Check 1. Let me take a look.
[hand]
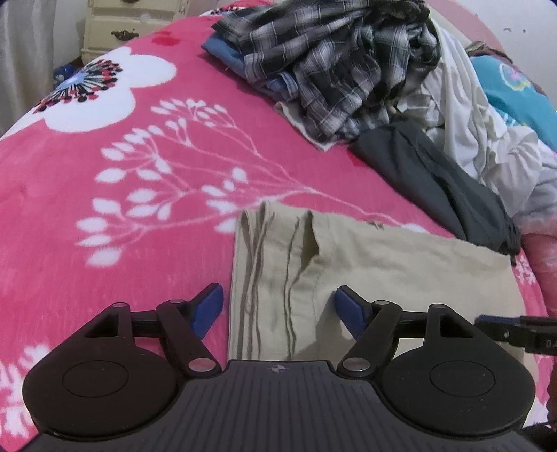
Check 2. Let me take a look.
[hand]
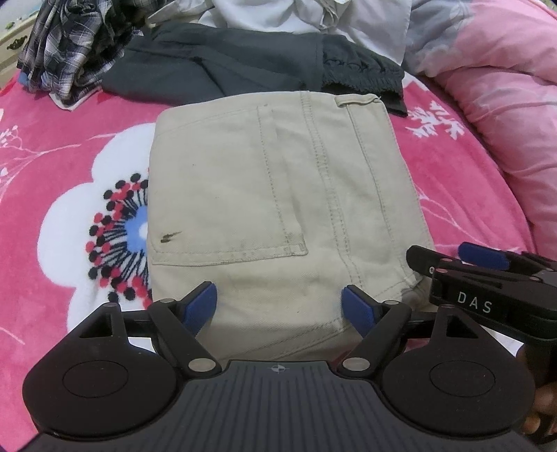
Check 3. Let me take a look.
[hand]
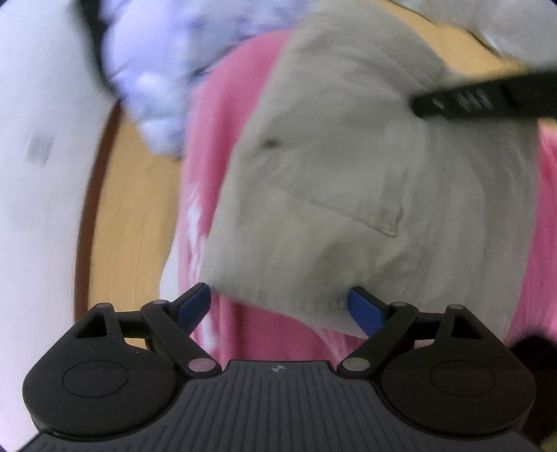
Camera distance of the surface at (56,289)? About 61.3 centimetres.
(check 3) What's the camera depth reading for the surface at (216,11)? I'd say 28.0 centimetres.
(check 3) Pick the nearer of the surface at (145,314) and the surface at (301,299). Should be the surface at (145,314).
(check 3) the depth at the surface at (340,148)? 14.4 centimetres or so.
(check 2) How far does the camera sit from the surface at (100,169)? Roughly 20.7 centimetres from the viewpoint.
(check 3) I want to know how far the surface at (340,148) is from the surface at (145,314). About 13.0 centimetres.
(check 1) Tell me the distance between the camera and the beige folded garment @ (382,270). It's about 17.4 centimetres away.
